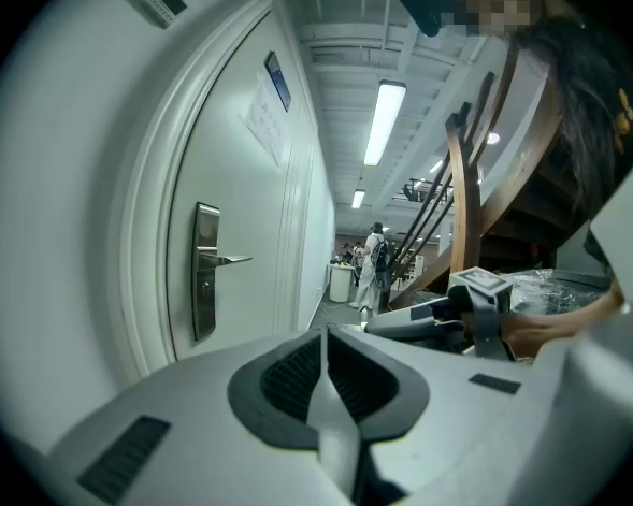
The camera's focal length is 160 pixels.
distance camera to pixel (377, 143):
1429 millimetres
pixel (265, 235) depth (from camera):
665 millimetres
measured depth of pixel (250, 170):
488 millimetres
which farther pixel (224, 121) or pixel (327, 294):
pixel (327, 294)
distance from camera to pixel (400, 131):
1509 millimetres
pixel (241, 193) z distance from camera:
463 millimetres
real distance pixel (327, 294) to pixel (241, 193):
3133 millimetres
